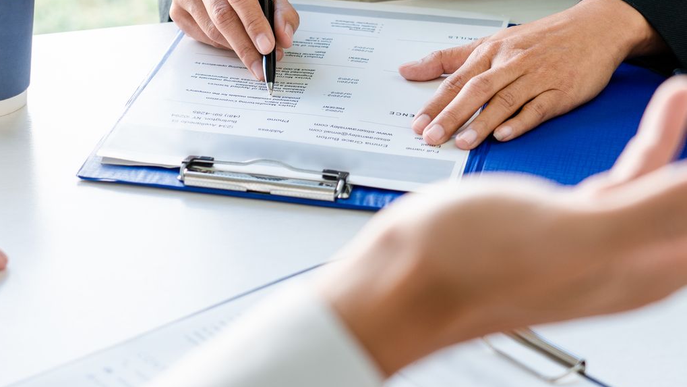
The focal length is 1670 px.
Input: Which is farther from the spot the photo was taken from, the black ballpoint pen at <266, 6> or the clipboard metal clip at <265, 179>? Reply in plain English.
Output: Between the black ballpoint pen at <266, 6> and the clipboard metal clip at <265, 179>, the one lying at greater depth is the black ballpoint pen.
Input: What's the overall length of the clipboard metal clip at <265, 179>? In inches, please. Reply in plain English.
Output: The estimated length of the clipboard metal clip at <265, 179> is 3.6 inches.
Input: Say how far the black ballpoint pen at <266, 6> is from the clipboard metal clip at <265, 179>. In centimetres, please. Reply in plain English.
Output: The black ballpoint pen at <266, 6> and the clipboard metal clip at <265, 179> sit about 18.1 centimetres from each other.
